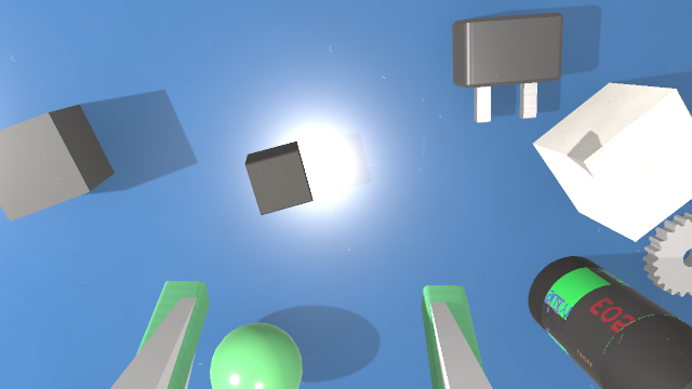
the gear at 670,256 vs the bottle at 611,327 nearer camera: the bottle
viewer distance to the ball at 256,359: 0.23 metres
closest to lens, the charger at 507,56 or the spot at 518,152: the charger at 507,56
distance between the spot at 498,112 and the gear at 670,256: 0.12 metres
depth at the block at 624,157: 0.21 metres
distance from the charger at 507,56 to the cube at 278,177: 0.11 metres
